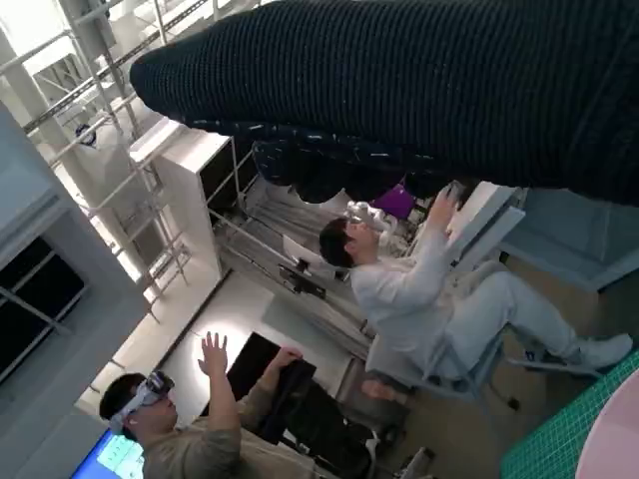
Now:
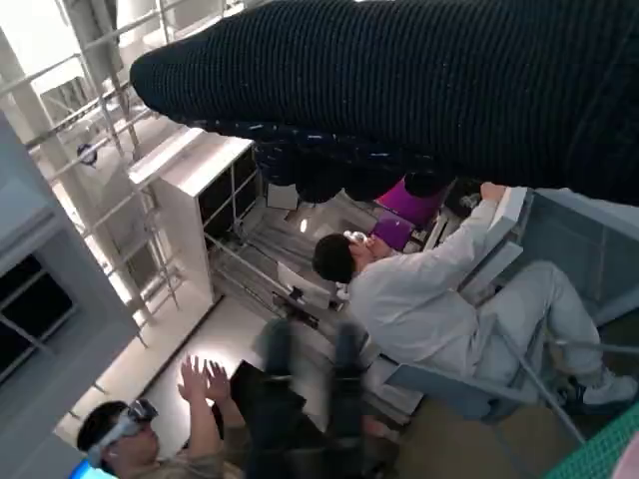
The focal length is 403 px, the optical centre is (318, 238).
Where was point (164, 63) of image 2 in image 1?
on the gripper
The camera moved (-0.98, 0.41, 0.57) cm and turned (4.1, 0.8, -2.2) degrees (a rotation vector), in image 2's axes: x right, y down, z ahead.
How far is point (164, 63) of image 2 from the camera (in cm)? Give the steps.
Match in image 1: it moves with the camera, so can't triangulate
Depth by eye ≈ 9.1 cm
